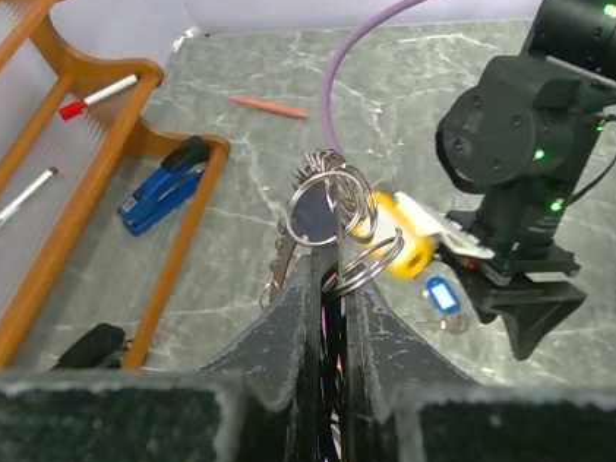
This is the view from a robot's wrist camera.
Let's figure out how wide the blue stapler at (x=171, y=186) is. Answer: 5.4cm
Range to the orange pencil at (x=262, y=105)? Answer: 86.2cm
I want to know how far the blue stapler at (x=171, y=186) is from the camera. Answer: 75.7cm
